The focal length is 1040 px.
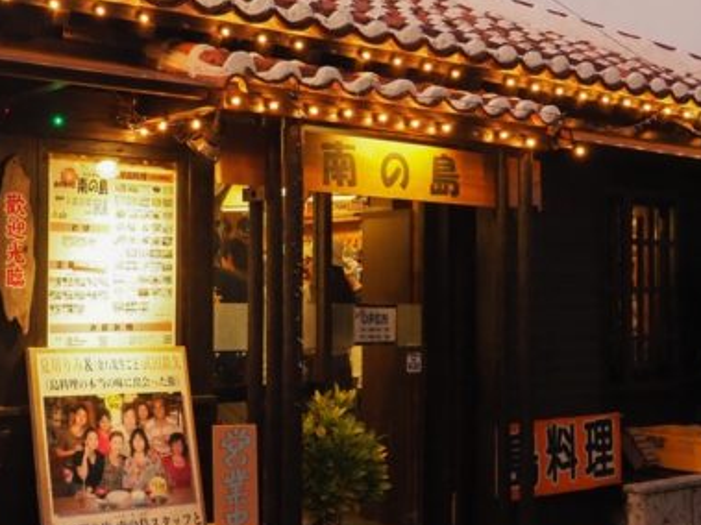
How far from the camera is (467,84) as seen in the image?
8.46 m

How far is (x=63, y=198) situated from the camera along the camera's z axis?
6.59m

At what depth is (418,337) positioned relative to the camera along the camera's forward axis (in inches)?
344

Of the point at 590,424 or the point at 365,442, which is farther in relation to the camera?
the point at 590,424

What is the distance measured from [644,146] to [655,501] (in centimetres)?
291

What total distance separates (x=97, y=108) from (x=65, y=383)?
181 centimetres

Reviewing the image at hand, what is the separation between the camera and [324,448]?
7151 mm

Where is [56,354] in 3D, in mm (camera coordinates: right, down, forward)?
(-1824, 571, 6302)

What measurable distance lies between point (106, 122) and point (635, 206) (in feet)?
18.1

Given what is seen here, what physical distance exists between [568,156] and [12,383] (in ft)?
16.9

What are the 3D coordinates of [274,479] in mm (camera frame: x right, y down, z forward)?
(-486, 1372, 6602)

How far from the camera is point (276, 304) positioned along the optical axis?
6.59 m

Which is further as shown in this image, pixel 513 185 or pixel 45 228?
pixel 513 185

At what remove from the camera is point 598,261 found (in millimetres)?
9533

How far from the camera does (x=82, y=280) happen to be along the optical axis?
666cm

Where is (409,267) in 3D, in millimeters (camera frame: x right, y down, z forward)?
(475, 36, 8886)

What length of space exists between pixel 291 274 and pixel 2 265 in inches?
71.2

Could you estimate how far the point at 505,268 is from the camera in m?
8.28

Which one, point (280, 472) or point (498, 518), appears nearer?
point (280, 472)

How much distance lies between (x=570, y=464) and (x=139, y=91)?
5108 mm

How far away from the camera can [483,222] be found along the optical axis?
8.50 meters
